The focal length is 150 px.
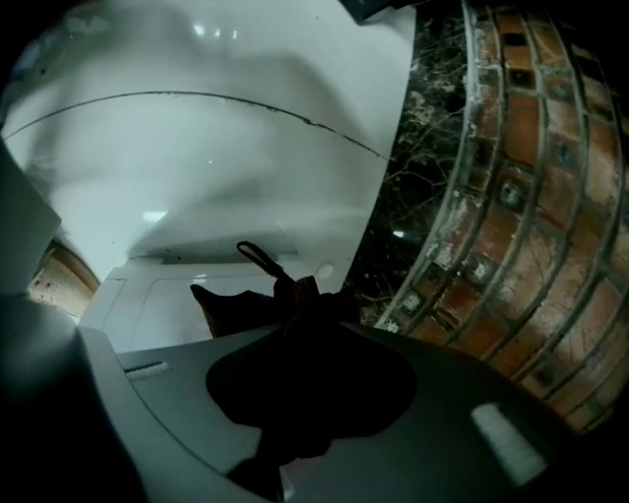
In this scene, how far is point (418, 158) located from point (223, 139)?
0.871ft

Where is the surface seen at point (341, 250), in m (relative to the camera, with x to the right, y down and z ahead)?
(0.052, -0.002, 0.289)

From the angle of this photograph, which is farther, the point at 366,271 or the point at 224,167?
the point at 366,271

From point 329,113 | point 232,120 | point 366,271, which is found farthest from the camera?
point 366,271

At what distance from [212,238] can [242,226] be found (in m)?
0.041

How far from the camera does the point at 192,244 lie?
16.3cm

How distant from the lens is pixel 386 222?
0.250 m

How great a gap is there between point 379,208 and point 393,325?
21.9 cm

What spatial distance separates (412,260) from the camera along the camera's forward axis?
218 mm

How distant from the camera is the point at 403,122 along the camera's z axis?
19.0 centimetres

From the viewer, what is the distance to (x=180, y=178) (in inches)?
4.84

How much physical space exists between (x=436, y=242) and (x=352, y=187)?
15.3 cm

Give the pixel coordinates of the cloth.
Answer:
(240, 309)

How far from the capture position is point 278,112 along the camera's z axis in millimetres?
133

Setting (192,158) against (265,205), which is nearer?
(192,158)

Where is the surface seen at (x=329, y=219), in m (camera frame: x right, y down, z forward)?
(0.024, -0.050, 0.240)

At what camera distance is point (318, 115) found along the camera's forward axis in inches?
5.96

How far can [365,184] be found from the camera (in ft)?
0.773
